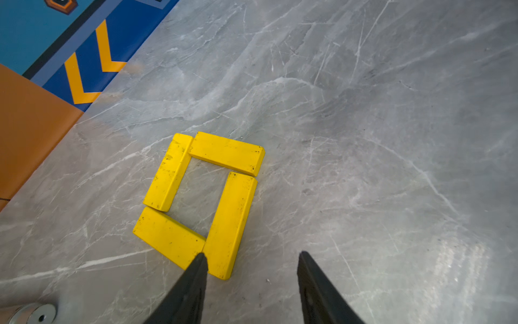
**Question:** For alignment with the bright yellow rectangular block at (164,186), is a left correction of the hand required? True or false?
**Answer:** true

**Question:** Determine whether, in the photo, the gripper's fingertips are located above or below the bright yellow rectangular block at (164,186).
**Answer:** below

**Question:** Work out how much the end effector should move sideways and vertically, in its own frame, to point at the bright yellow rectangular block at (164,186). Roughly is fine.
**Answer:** 10 centimeters left, then 4 centimeters down

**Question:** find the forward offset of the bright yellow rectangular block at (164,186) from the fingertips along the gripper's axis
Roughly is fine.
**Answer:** 12 centimeters

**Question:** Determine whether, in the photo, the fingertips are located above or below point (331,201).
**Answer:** below

